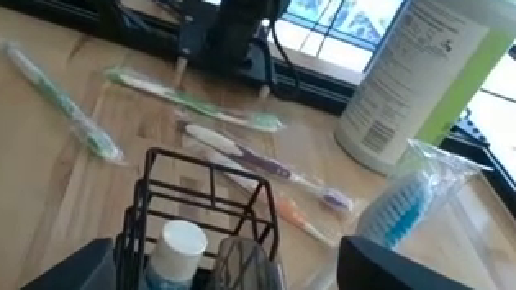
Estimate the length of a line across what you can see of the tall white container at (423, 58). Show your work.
Actual span ≈ 10.7 cm
Edges: (384, 38), (469, 100)
Span in pixels = √((469 − 384)² + (100 − 38)²) = 105 px
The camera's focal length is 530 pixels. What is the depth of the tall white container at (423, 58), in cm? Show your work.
Distance from the camera = focal length × actual span ÷ span in pixels = 530 × 10.7 ÷ 105 = 54.0 cm
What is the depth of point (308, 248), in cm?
44.9
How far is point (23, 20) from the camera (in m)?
0.60
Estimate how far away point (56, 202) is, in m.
0.39
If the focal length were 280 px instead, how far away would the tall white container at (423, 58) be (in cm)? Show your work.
Distance from the camera = focal length × actual span ÷ span in pixels = 280 × 10.7 ÷ 105 = 28.5 cm
